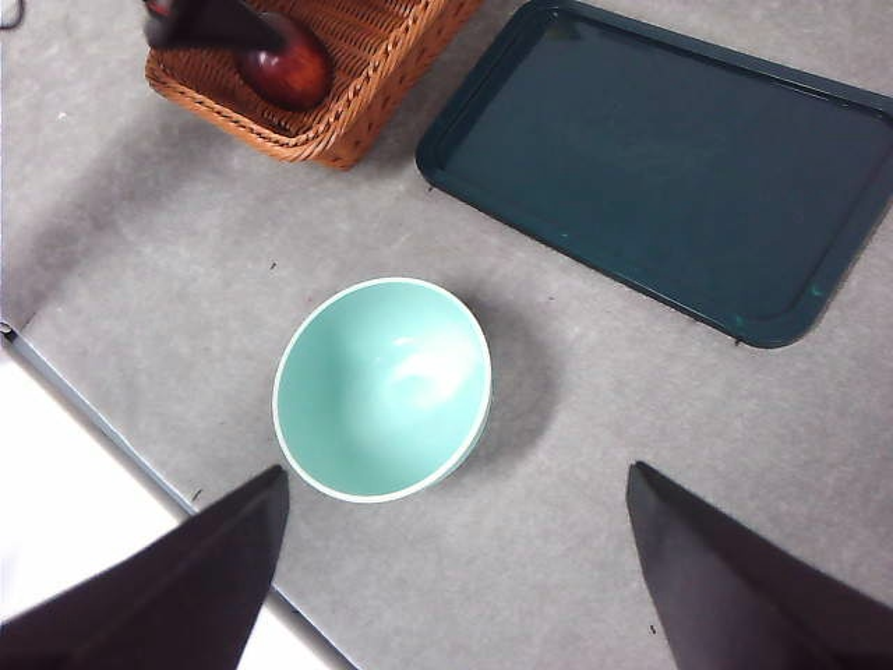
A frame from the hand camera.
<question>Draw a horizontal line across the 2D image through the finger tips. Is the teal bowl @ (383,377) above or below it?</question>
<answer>The teal bowl @ (383,377) appears above the finger tips in the 2D image.</answer>
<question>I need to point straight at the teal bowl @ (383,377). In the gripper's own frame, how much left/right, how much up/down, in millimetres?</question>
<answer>Move 46 mm to the left and 91 mm down.</answer>
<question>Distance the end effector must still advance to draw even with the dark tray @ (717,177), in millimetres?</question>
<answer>269 mm or so.</answer>
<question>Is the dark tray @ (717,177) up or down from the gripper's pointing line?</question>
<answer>To aim directly at the dark tray @ (717,177), the end effector must shift, in its own frame, up.</answer>
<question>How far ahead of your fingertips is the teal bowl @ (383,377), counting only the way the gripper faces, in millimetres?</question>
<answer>Roughly 241 mm.</answer>
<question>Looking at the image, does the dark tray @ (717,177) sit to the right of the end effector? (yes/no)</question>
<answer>Yes.</answer>
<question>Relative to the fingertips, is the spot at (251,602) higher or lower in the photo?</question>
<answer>In the photo, the spot at (251,602) appears lower than the fingertips.</answer>
